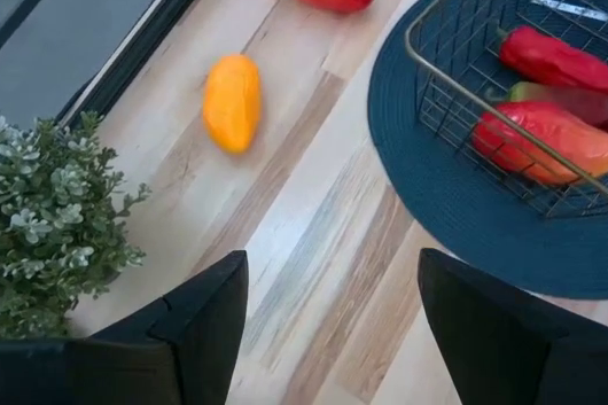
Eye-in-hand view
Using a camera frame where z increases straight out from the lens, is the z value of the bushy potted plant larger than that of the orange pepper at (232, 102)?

no

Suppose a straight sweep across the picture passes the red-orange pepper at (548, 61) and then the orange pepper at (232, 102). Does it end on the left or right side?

left

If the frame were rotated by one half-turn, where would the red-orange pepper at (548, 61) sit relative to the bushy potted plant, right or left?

left

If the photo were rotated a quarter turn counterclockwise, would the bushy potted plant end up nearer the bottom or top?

bottom

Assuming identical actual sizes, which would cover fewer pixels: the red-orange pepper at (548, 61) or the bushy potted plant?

the red-orange pepper

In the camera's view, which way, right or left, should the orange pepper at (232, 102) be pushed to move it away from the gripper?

left

